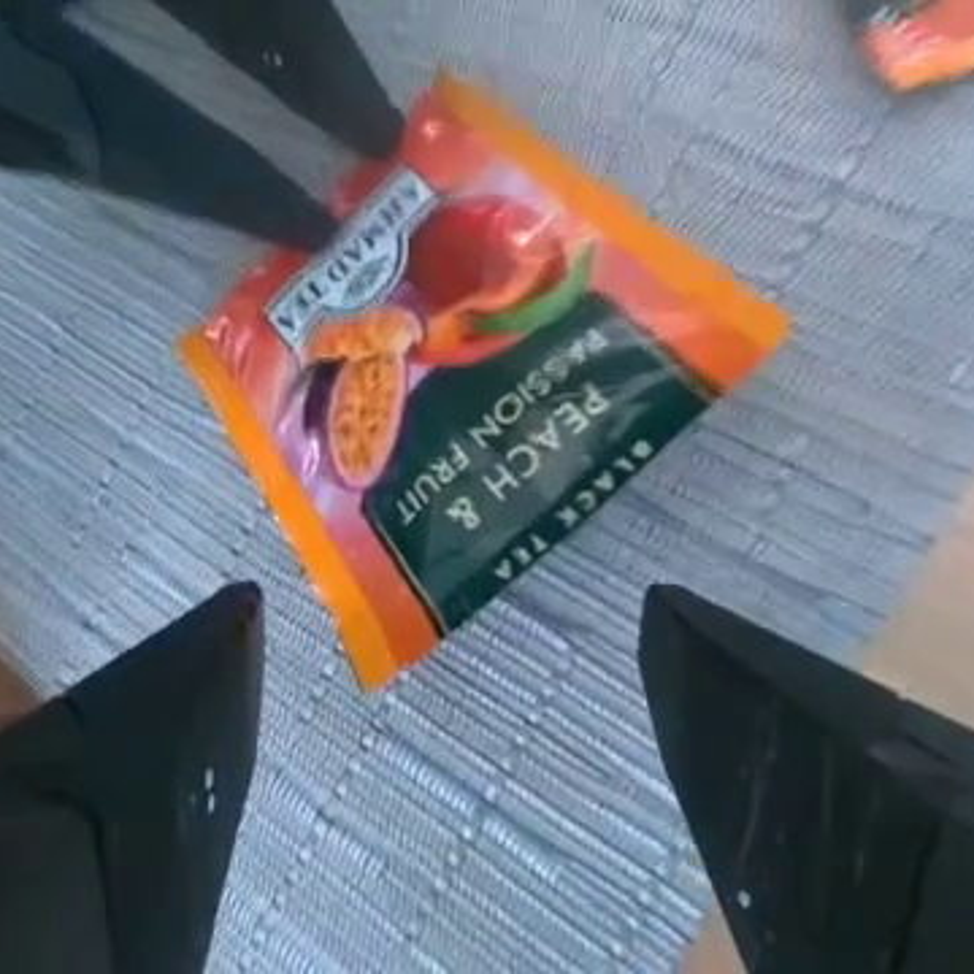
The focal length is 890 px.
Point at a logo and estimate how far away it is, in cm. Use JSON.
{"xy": [353, 271], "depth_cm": 13.5}
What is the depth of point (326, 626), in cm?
13.7
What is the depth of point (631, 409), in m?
0.114
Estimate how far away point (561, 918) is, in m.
0.116
